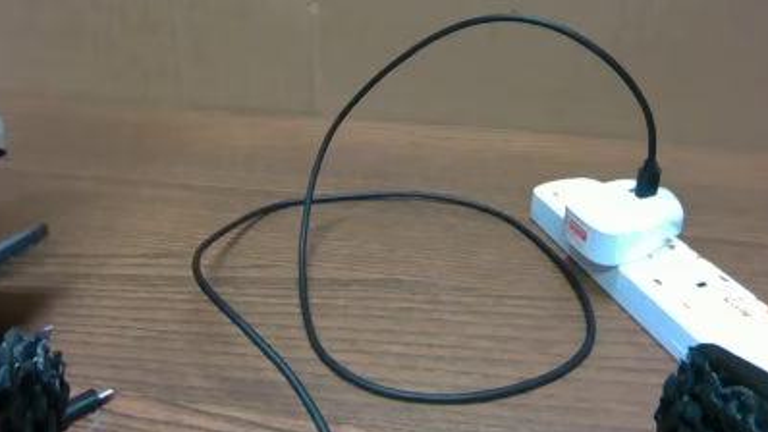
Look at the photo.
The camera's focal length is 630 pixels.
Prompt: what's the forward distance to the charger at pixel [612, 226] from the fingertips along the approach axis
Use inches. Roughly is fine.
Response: Approx. 10 in.

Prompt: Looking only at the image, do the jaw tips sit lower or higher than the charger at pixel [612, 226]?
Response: Lower.

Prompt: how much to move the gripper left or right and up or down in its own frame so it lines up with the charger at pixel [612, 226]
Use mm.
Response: 138 mm to the right, 129 mm down.

